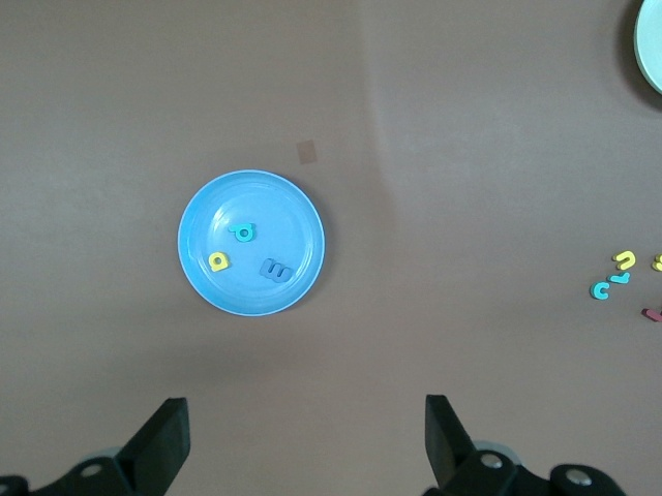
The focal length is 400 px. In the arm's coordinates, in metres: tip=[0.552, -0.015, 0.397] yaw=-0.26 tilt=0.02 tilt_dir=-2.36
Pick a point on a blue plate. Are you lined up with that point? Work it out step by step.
Blue plate: pixel (251, 231)
Going straight down, the gripper lands at: (329, 267)
Gap right in the image ≈ -0.106 m
Gap up in the image ≈ 0.052 m
Image right, in the arm's axes = (cos(yaw), sin(yaw)) = (cos(-0.26), sin(-0.26)) = (0.966, -0.257)
Image up, in the arm's axes = (-sin(yaw), cos(yaw)) = (0.257, 0.966)
Move = gap right * image right + gap up * image up = -0.106 * (0.966, -0.257) + 0.052 * (0.257, 0.966) = (-0.089, 0.077) m
New position = tip + move = (0.552, -0.015) + (-0.089, 0.077) = (0.463, 0.062) m
Length of the move = sqrt((-0.089)^2 + 0.077^2) = 0.118 m
Lined up (within 0.02 m)? 0.118 >= 0.02, so no
